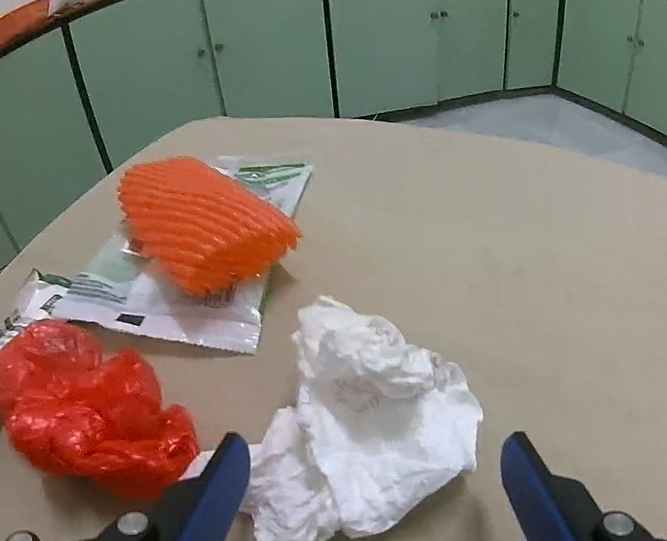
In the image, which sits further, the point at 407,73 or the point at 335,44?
the point at 407,73

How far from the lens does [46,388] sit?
0.135m

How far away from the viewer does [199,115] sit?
4.420 feet

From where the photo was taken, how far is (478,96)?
6.054 feet

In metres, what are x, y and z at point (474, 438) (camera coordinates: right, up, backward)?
(0.044, -0.052, -0.119)

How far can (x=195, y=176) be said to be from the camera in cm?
22.6

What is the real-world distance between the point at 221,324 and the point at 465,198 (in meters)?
0.167

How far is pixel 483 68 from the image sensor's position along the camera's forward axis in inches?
68.35

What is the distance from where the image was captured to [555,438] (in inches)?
5.13

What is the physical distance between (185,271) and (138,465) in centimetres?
8.5

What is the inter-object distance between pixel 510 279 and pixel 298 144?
0.734 ft

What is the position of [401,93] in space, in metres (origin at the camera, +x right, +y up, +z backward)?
(0.263, 0.747, -1.643)

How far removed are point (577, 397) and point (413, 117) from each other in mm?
1754

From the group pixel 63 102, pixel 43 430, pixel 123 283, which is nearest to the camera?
pixel 43 430

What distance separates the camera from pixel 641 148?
146.7 cm

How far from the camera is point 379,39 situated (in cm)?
146.0

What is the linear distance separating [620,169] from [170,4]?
4.388 feet

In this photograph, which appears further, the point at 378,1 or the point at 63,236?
the point at 378,1

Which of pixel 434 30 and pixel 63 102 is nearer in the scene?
pixel 63 102

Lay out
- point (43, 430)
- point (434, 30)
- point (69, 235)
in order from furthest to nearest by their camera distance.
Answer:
point (434, 30)
point (69, 235)
point (43, 430)

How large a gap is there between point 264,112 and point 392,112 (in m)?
0.582

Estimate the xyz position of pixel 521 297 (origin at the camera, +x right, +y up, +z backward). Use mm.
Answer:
(89, -11, -187)

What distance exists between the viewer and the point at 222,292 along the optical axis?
204 mm
